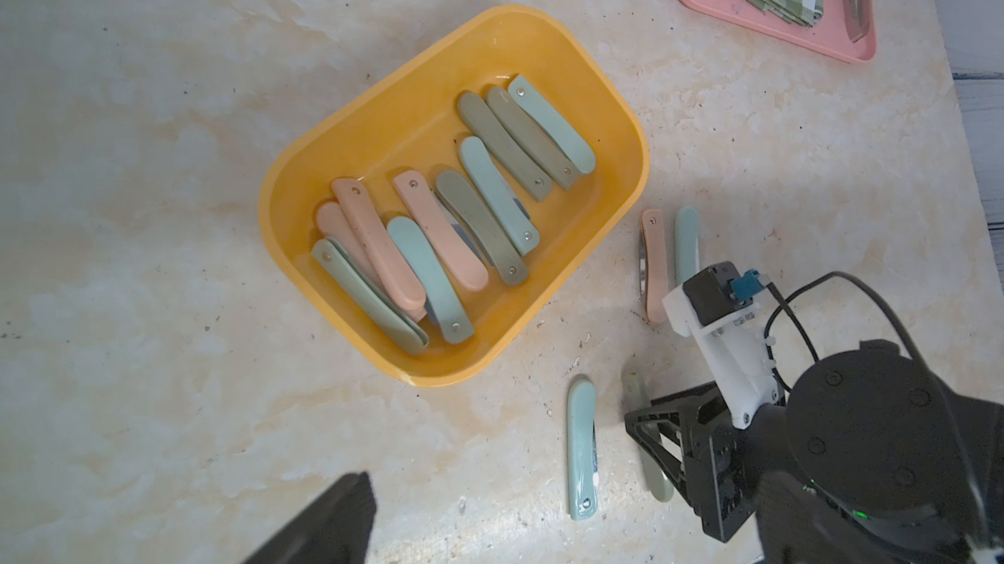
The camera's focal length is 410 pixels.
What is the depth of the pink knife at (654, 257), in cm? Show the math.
True span ≈ 9.8 cm
Edge pixels: (653, 208), (656, 323)
Span in the image = √((656 - 653)² + (323 - 208)²) = 115 px
Distance = focal length · true span / span in the image = 410 · 9.8 / 115 = 34.9 cm
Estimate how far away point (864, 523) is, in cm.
14.0
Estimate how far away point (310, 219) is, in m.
0.27
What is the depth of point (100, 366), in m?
0.23
